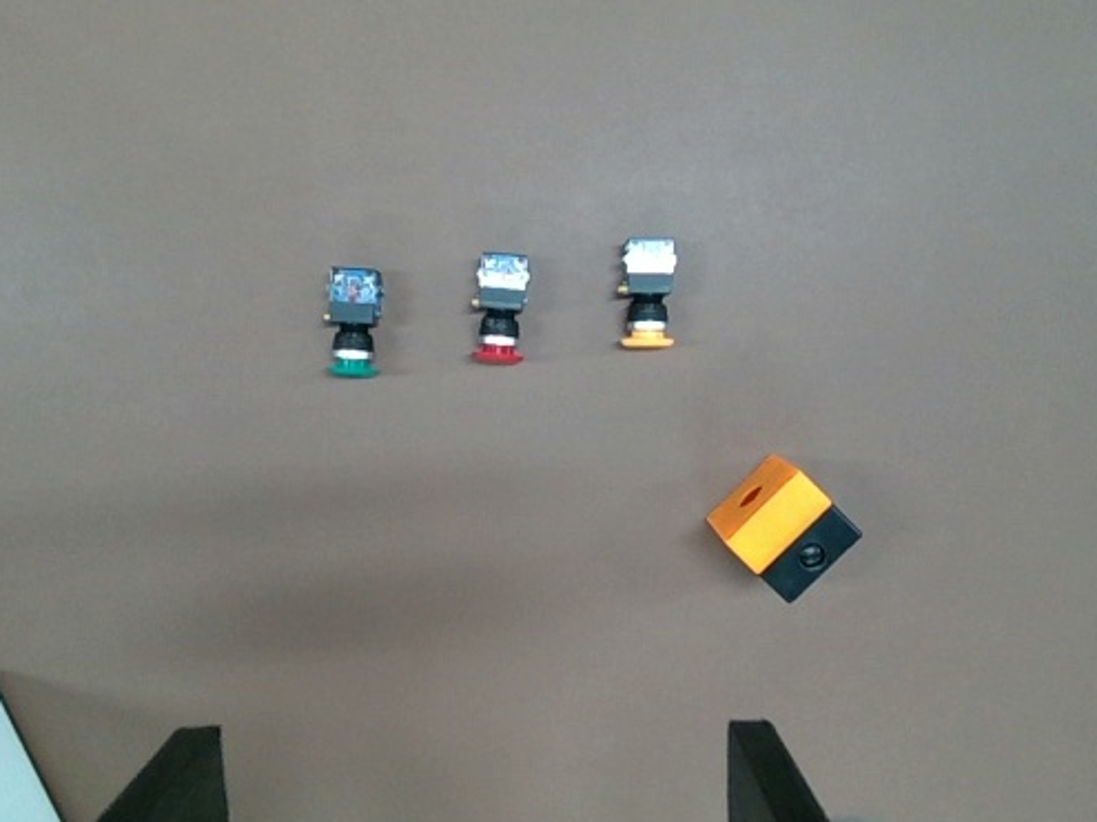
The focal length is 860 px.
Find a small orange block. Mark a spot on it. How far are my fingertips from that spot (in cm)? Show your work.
Where the fingertips would meet: at (476, 738), depth ≈ 16.4 cm
Small orange block: at (776, 501), depth ≈ 58.5 cm
Ahead = object depth - fingertip depth = 58.5 - 16.4 = 42.1 cm
Right of the fingertips ≈ 17.7 cm
Down from the fingertips ≈ -0.8 cm
Total distance = sqrt(ahead^2 + right^2 + down^2) = sqrt(42.1^2 + 17.7^2 + (-0.8)^2) = 45.7 cm
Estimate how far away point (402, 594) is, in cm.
67.8
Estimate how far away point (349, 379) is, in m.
0.65
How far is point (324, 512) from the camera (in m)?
0.67
